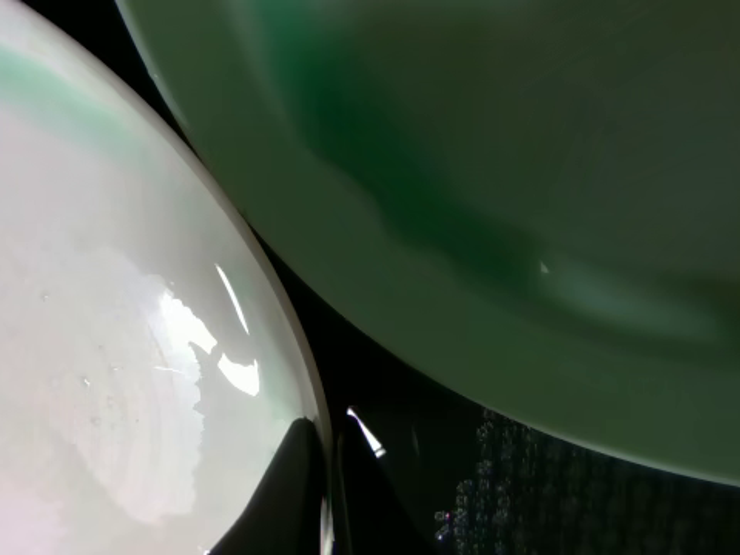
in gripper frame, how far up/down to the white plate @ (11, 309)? up: 0.022 m
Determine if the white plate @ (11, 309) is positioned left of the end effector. yes
